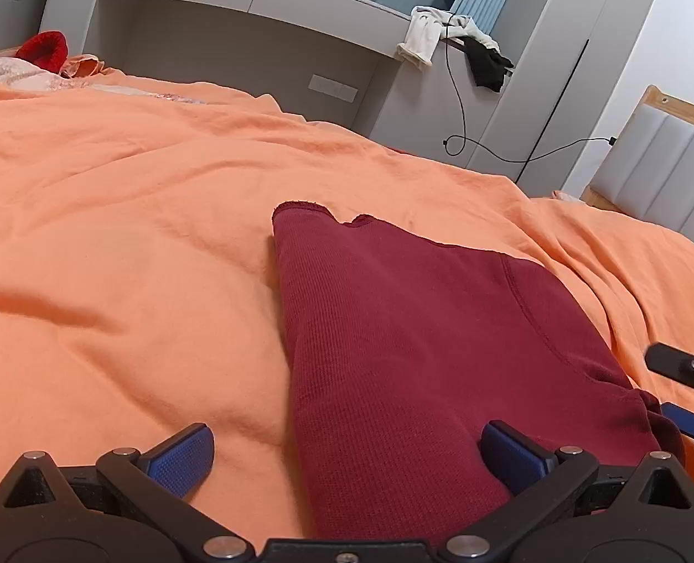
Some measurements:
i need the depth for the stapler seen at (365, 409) I don't see the stapler anywhere in the frame.
Is there a padded headboard in this image? Return a boolean. true
How far does the camera sit from the spot at pixel (390, 12)? 142.2 cm
Find a dark red knit garment and give the pixel. (425, 345)
Can the camera see the orange bedspread right now? Return a boolean. true
